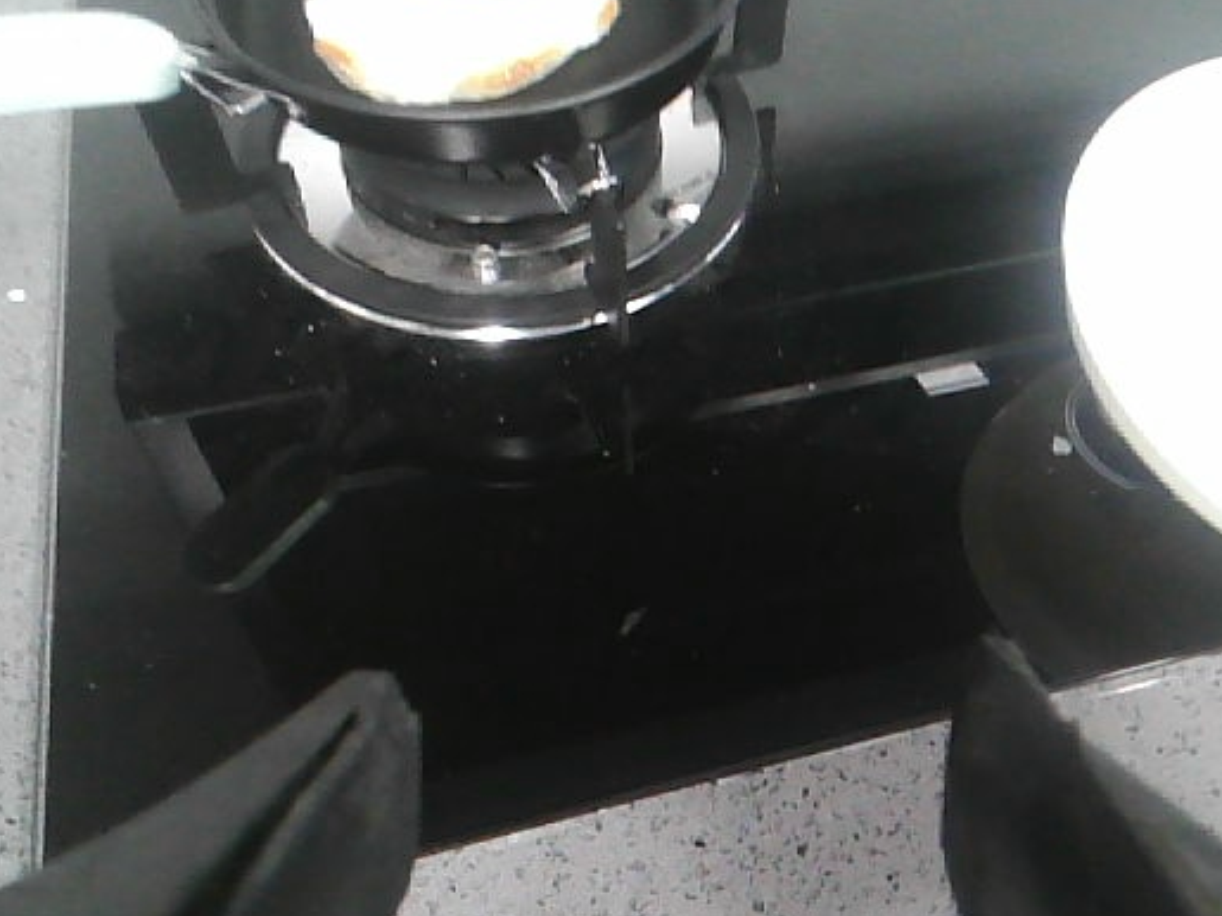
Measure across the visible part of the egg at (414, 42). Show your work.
Real span ≈ 7.9 cm
Endpoints: (316, 42), (594, 42)
Span in pixels = 594 − 316 = 278 px
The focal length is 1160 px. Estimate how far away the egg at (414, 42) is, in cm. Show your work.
Depth = focal length × real span ÷ span in pixels = 1160 × 7.9 ÷ 278 = 33.0 cm
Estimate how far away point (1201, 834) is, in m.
0.084
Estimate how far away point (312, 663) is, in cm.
29.9
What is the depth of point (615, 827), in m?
0.279
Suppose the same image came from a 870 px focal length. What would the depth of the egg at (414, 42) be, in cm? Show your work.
Depth = focal length × real span ÷ span in pixels = 870 × 7.9 ÷ 278 = 24.7 cm
